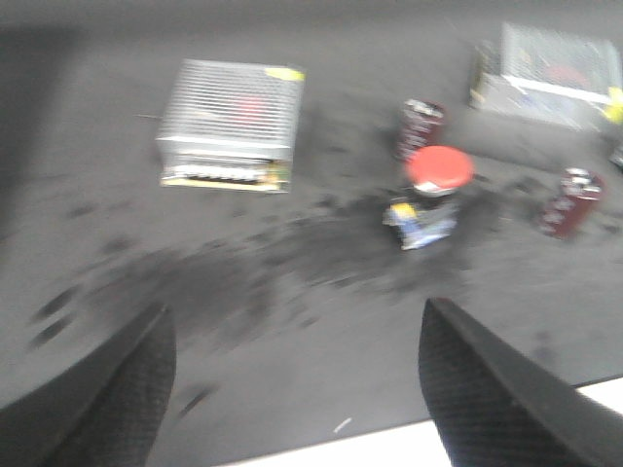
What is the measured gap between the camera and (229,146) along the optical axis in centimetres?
38.7

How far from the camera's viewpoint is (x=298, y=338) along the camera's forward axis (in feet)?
1.080

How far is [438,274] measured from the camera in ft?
1.192

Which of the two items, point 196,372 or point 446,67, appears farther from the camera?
point 446,67

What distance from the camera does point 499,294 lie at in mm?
354

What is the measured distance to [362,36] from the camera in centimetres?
55.7

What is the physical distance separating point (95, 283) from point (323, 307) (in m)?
0.166

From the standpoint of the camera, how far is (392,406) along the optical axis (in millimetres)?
303

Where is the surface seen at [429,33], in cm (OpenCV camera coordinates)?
(15.0, -20.8, 56.3)

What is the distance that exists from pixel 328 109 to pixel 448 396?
399 millimetres

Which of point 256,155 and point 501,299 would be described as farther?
point 256,155

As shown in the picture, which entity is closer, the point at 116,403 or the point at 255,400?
the point at 116,403

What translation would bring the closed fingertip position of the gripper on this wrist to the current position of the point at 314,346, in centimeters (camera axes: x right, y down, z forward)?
(1.0, 6.1, 20.5)

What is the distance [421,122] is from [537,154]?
12.9 cm

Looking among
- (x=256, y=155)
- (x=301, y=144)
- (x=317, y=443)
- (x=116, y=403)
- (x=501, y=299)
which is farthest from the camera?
(x=301, y=144)

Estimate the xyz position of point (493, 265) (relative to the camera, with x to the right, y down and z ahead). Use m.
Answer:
(0.147, 0.040, 0.370)

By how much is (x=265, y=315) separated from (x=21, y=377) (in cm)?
15.9

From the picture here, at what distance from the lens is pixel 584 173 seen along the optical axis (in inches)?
14.14

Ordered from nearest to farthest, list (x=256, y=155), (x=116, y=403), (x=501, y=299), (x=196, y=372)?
1. (x=116, y=403)
2. (x=196, y=372)
3. (x=501, y=299)
4. (x=256, y=155)

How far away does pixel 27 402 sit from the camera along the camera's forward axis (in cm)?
7.5

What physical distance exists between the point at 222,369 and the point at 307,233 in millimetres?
123

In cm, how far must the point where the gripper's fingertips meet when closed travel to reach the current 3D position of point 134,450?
4.5

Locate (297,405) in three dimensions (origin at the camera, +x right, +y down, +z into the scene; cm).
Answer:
(-0.2, 12.1, 30.2)

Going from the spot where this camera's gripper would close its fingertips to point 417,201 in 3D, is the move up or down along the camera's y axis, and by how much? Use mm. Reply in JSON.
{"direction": "up", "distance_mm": 38}

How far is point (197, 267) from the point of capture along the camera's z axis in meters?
0.361

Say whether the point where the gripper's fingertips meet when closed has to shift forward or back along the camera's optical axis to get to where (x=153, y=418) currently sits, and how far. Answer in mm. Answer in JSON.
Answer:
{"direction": "back", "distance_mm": 18}

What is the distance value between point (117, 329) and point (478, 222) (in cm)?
28.7
